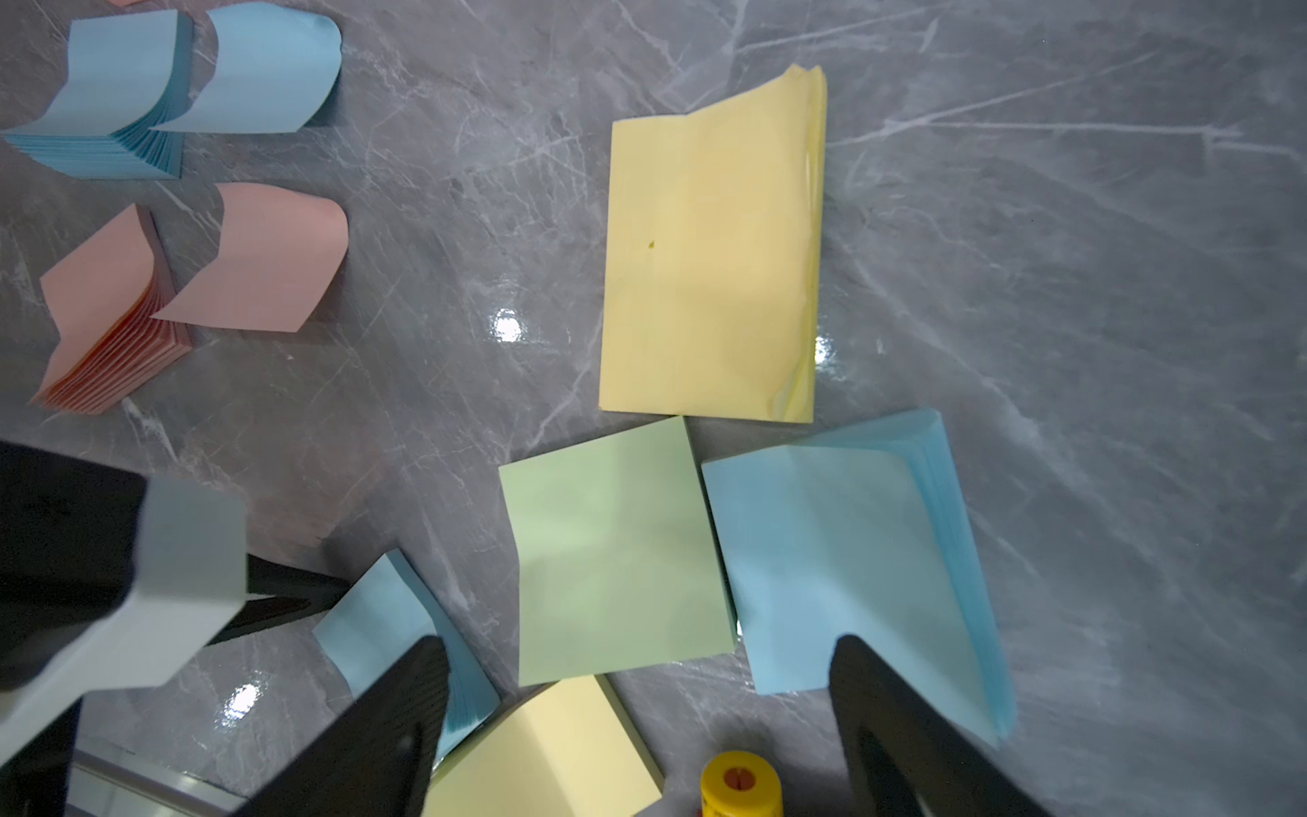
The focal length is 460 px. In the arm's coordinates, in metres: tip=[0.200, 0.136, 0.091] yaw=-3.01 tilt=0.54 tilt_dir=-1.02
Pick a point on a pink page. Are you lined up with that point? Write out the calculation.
Pink page: at (283, 242)
Spot straight below the gripper: (687, 559)
Error right in the picture ≈ -0.192 m
Error up in the picture ≈ 0.120 m
Picture right, in the arm's axes = (cos(yaw), sin(yaw)) = (cos(-3.01), sin(-3.01)) = (-0.991, -0.131)
Picture up, in the arm's axes = (-sin(yaw), cos(yaw)) = (0.131, -0.991)
Move = error right × picture right + error up × picture up = -0.192 × (-0.991, -0.131) + 0.120 × (0.131, -0.991) = (0.206, -0.094) m
Target = tip + move = (0.200, 0.136) + (0.206, -0.094) = (0.406, 0.042) m
Distance to move = √(0.206² + (-0.094)²) = 0.226 m
Lined up (within 0.02 m)? 0.226 ≥ 0.02, so no
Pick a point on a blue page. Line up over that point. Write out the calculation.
Blue page: at (265, 92)
Spot straight below the gripper: (687, 559)
Error right in the picture ≈ -0.204 m
Error up in the picture ≈ 0.188 m
Picture right, in the arm's axes = (cos(yaw), sin(yaw)) = (cos(-3.01), sin(-3.01)) = (-0.991, -0.131)
Picture up, in the arm's axes = (-sin(yaw), cos(yaw)) = (0.131, -0.991)
Move = error right × picture right + error up × picture up = -0.204 × (-0.991, -0.131) + 0.188 × (0.131, -0.991) = (0.227, -0.160) m
Target = tip + move = (0.200, 0.136) + (0.227, -0.160) = (0.427, -0.024) m
Distance to move = √(0.227² + (-0.160)²) = 0.278 m
Lined up to begin with (within 0.02 m)? 0.278 ≥ 0.02, so no
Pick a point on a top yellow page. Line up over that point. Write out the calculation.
Top yellow page: at (715, 182)
Spot straight below the gripper: (687, 559)
Error right in the picture ≈ 0.010 m
Error up in the picture ≈ 0.122 m
Picture right, in the arm's axes = (cos(yaw), sin(yaw)) = (cos(-3.01), sin(-3.01)) = (-0.991, -0.131)
Picture up, in the arm's axes = (-sin(yaw), cos(yaw)) = (0.131, -0.991)
Move = error right × picture right + error up × picture up = 0.010 × (-0.991, -0.131) + 0.122 × (0.131, -0.991) = (0.006, -0.122) m
Target = tip + move = (0.200, 0.136) + (0.006, -0.122) = (0.206, 0.014) m
Distance to move = √(0.006² + (-0.122)²) = 0.122 m
Lined up to begin with (within 0.02 m)? 0.122 ≥ 0.02, so no
